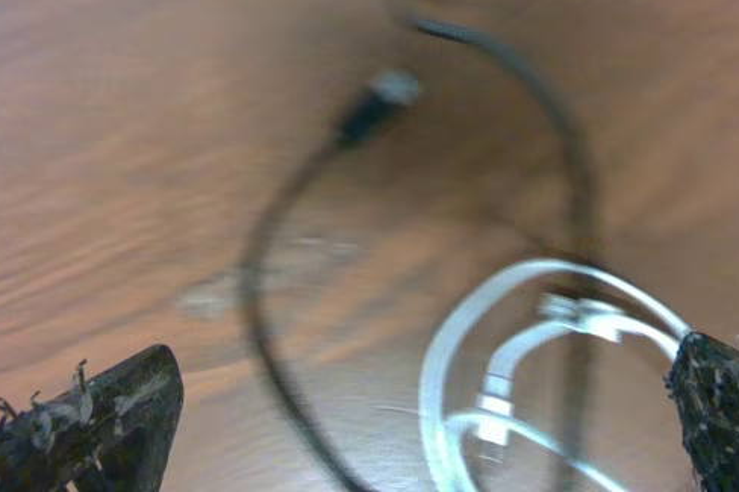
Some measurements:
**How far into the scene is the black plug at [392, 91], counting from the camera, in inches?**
8.9 in

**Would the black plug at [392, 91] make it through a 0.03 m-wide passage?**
Yes

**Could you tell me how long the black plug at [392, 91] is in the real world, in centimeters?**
4.3 cm

